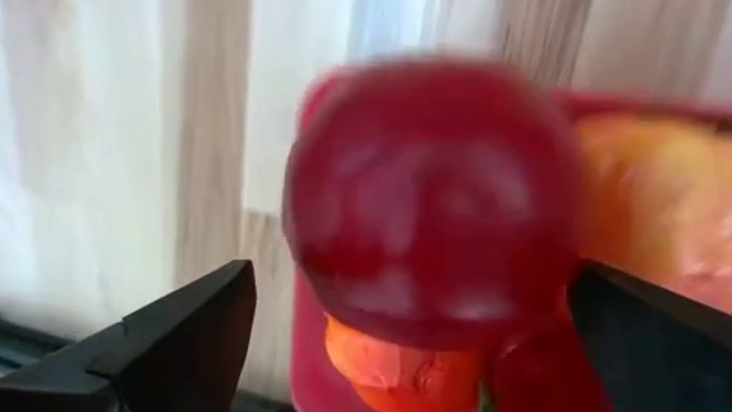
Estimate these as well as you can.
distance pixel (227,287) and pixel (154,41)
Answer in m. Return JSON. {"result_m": 0.171}
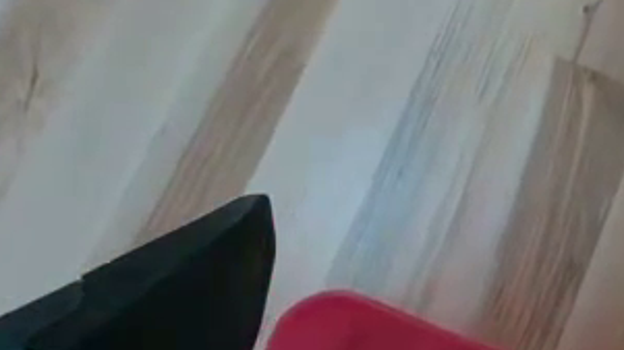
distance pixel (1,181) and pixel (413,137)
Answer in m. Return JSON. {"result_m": 0.166}
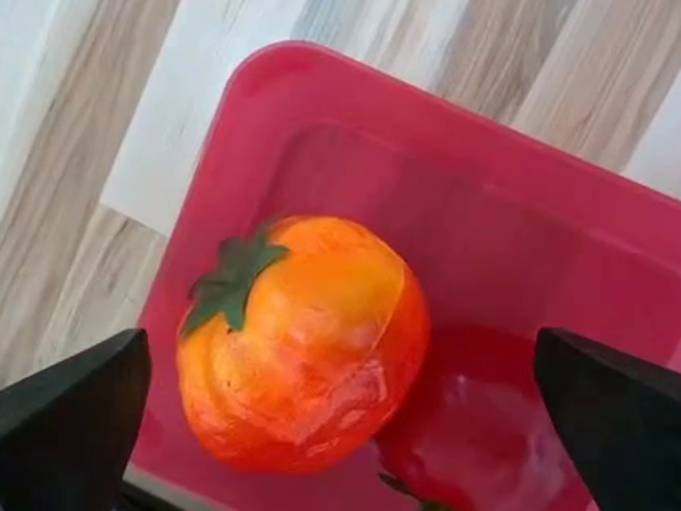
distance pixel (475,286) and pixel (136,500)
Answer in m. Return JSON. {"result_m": 0.169}
